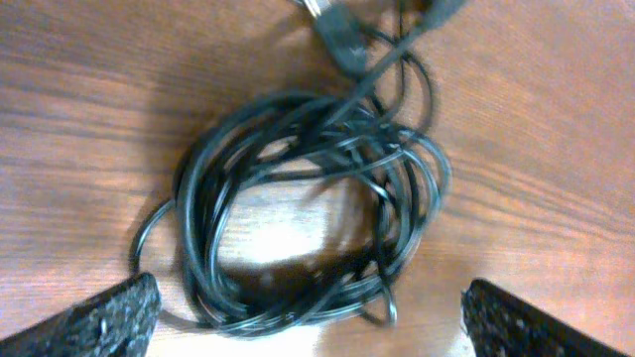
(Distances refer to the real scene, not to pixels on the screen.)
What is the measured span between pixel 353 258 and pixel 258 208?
56 millimetres

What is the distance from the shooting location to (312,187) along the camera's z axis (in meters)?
0.135

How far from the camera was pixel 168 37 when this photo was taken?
0.322 ft

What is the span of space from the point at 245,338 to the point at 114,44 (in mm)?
118

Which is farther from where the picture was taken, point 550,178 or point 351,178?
point 550,178

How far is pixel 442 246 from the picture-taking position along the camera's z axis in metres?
0.185

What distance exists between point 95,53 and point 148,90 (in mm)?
16

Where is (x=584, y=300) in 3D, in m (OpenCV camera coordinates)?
(0.262, 0.120, 0.313)

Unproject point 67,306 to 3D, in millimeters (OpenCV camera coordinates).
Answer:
(-79, 40, 101)

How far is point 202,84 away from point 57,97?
0.130 feet

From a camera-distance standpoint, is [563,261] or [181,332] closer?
[181,332]

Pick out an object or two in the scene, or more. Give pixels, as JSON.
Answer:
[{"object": "cables", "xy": [309, 199]}]

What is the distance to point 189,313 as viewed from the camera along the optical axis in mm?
121

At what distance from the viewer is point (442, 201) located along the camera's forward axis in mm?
176

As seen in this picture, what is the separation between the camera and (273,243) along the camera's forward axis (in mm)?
132

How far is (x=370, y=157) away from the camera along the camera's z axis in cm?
14.3

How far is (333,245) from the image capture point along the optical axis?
0.147 metres

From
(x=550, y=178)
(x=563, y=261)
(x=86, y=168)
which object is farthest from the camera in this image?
(x=563, y=261)
